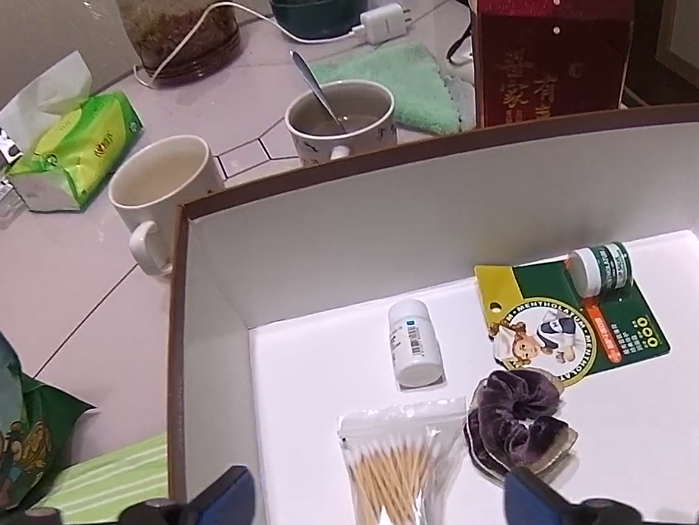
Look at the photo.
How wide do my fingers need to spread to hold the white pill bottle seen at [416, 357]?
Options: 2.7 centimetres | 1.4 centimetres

2.7 centimetres

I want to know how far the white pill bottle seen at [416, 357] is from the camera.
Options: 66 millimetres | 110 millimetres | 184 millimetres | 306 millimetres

306 millimetres

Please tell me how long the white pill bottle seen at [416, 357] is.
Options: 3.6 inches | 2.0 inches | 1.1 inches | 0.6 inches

2.0 inches

